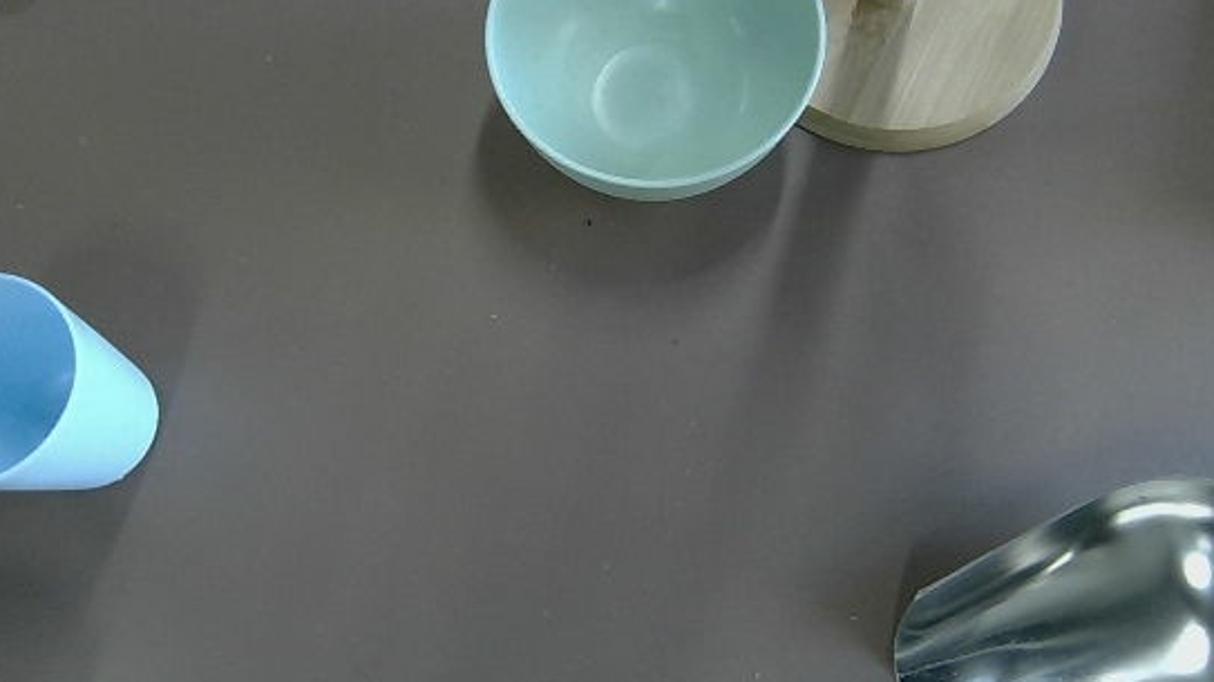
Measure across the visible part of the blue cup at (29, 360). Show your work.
Actual size ≈ 7.4 cm
Edge pixels: (29, 282), (29, 488)
Size in the image = 488 - 282 = 206 px
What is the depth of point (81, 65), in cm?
48.1
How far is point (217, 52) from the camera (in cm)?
48.0
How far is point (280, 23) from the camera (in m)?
0.48
